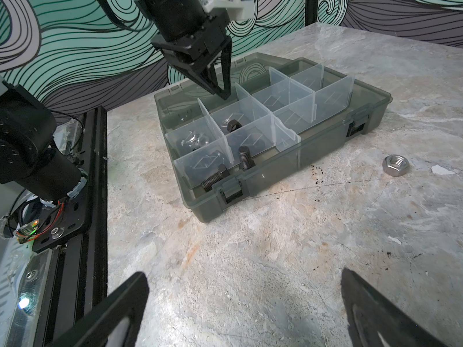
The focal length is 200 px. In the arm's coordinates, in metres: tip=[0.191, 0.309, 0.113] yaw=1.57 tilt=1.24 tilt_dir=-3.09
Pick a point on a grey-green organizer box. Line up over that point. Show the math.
Grey-green organizer box: pixel (326, 147)
Going straight down, the gripper lands at: (260, 322)
Offset right in the image ≈ 0.105 m
Offset up in the image ≈ 0.173 m
Image right, in the arm's axes = (cos(yaw), sin(yaw)) = (cos(1.57), sin(1.57)) = (0.001, 1.000)
Image up, in the arm's axes = (-sin(yaw), cos(yaw)) = (-1.000, 0.001)
Move = offset right × image right + offset up × image up = 0.105 × (0.001, 1.000) + 0.173 × (-1.000, 0.001) = (-0.173, 0.105) m
New position = tip + move = (0.191, 0.309) + (-0.173, 0.105) = (0.018, 0.414) m
Distance to move = √((-0.173)² + 0.105²) = 0.202 m
Lined up before the move (within 0.02 m)? 0.202 ≥ 0.02, so no
